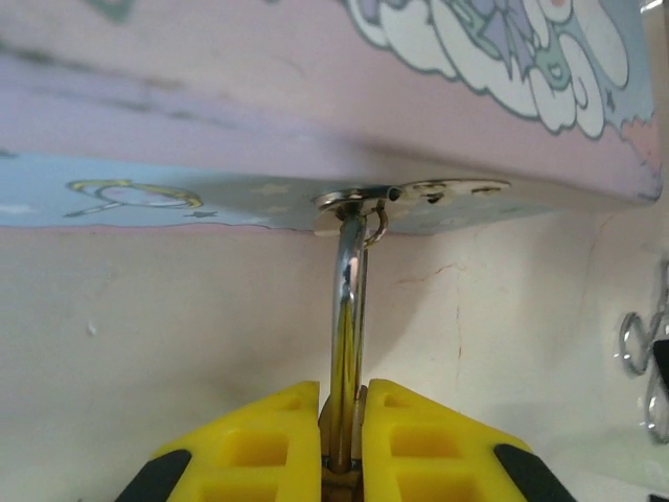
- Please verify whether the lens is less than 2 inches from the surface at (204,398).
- No
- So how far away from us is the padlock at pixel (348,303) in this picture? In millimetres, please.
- Roughly 68 millimetres
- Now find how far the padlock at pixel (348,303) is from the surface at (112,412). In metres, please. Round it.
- Roughly 0.06 metres
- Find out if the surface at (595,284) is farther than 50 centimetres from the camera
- No
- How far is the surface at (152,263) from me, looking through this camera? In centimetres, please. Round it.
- Roughly 10 centimetres
